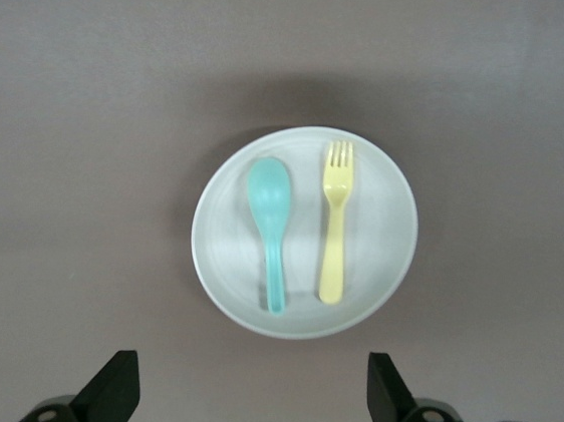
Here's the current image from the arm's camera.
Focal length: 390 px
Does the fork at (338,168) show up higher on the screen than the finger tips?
yes
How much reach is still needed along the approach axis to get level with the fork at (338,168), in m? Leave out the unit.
0.176
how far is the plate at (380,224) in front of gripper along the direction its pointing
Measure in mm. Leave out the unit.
200
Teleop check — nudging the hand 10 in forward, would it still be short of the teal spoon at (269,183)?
no
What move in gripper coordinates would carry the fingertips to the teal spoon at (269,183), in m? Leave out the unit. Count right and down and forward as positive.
(0.003, -0.087, 0.165)
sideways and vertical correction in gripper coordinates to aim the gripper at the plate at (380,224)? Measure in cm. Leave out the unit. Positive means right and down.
(10.5, -5.1)
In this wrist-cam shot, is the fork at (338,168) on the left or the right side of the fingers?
right
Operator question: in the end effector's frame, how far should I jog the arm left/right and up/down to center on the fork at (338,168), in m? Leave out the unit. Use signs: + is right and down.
(0.061, -0.100)
